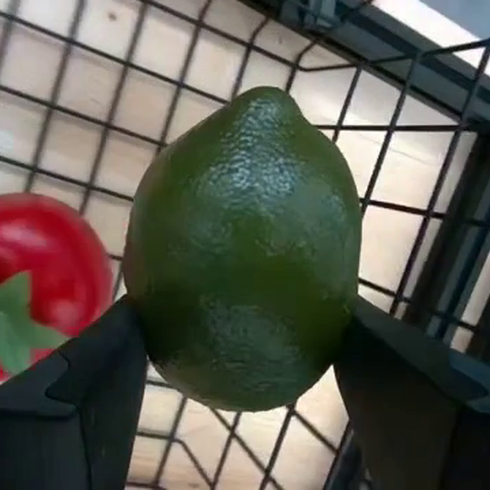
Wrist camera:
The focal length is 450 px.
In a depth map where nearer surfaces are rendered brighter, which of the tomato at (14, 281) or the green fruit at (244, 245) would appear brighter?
the green fruit

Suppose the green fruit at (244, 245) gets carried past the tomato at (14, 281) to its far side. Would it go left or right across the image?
left

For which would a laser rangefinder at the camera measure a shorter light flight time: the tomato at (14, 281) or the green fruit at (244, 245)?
the green fruit

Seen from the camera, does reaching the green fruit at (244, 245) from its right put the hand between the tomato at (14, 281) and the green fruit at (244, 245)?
no

